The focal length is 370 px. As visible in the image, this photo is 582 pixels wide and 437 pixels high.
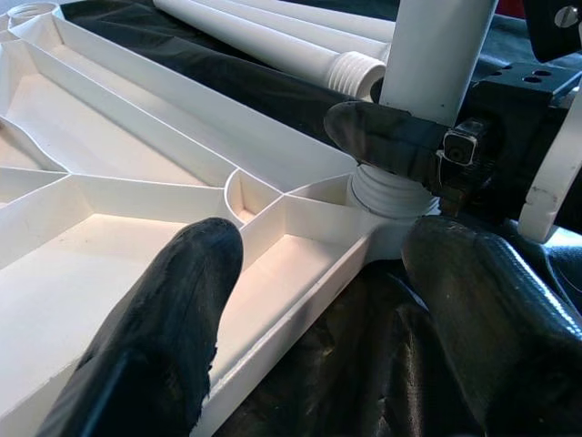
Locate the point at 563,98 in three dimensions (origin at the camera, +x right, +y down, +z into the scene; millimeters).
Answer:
(88, -39, 120)

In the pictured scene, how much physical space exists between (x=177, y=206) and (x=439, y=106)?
142mm

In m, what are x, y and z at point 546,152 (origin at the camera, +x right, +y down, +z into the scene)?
(0.082, -0.021, 0.119)

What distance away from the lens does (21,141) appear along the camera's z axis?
0.250 m

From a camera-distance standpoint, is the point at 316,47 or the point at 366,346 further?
the point at 316,47

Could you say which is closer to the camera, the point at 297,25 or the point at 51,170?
the point at 51,170

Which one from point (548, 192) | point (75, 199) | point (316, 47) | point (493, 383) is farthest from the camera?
point (316, 47)

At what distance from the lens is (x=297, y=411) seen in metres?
0.150

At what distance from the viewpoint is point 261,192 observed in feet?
0.666

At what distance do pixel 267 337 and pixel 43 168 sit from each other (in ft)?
0.629

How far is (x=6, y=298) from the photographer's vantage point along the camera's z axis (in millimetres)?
178

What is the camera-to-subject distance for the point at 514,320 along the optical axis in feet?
0.199

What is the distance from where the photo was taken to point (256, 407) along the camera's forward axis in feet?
0.495

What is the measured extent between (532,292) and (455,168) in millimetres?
81

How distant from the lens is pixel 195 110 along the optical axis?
10.84 inches

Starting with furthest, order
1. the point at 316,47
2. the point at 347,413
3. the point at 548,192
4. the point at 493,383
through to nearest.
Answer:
1. the point at 316,47
2. the point at 347,413
3. the point at 548,192
4. the point at 493,383

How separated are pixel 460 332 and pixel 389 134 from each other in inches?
3.71

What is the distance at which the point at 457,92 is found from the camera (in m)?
0.145

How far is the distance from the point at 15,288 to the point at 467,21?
23.3 cm

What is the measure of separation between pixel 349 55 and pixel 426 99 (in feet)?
0.615

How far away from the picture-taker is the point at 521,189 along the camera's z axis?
129 millimetres

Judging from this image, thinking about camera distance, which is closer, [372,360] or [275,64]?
[372,360]

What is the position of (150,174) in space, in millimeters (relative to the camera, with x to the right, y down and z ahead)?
(-94, -28, 240)
